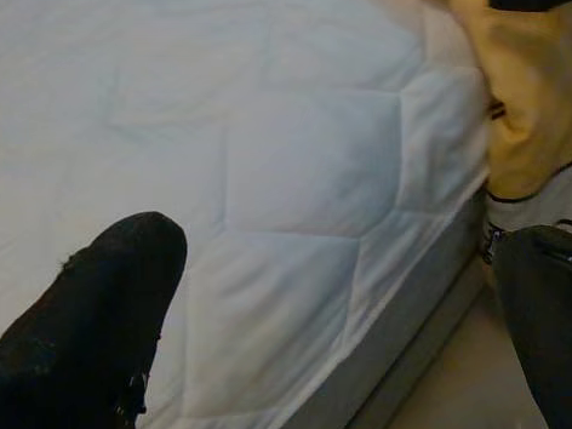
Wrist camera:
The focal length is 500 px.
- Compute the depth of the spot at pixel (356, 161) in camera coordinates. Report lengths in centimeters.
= 31.6
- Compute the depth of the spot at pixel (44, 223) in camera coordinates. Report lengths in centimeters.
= 32.1
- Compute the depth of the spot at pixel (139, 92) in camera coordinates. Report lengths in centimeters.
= 35.7
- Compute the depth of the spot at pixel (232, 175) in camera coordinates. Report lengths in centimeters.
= 31.3
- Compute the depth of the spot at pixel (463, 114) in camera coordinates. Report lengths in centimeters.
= 34.1
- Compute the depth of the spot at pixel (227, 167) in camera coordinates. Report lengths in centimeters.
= 31.5
